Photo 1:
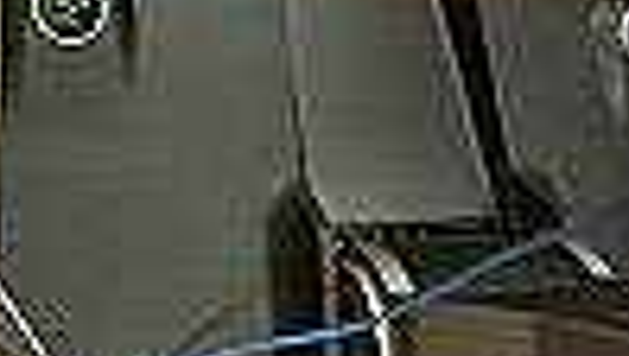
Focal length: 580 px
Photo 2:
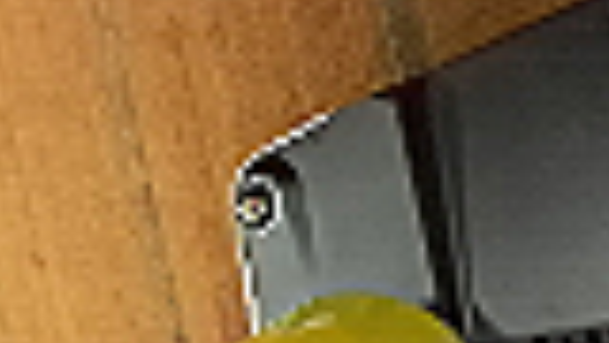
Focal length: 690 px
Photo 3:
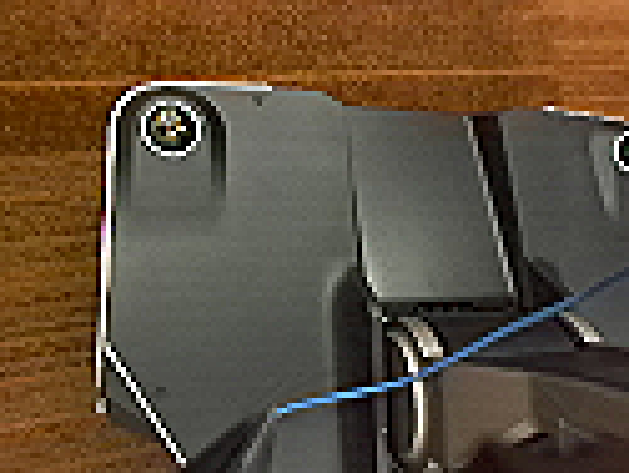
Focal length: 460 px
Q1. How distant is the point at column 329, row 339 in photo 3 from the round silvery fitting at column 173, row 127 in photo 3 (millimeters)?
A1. roughly 238 mm

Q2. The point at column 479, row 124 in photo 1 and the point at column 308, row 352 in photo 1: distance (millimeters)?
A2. roughly 267 mm

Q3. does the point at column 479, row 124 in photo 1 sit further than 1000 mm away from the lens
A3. no

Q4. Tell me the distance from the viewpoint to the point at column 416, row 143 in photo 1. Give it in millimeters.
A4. roughly 521 mm

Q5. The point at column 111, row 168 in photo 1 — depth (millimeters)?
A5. roughly 398 mm

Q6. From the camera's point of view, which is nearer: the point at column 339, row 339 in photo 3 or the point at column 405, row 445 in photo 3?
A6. the point at column 405, row 445 in photo 3

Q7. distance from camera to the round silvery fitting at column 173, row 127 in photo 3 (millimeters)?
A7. roughly 424 mm

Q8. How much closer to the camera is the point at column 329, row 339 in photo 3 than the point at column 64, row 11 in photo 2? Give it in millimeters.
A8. 985 mm

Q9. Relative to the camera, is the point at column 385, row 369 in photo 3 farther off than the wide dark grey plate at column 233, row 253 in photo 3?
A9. no

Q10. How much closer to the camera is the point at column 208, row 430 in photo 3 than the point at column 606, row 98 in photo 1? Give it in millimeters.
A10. 202 mm

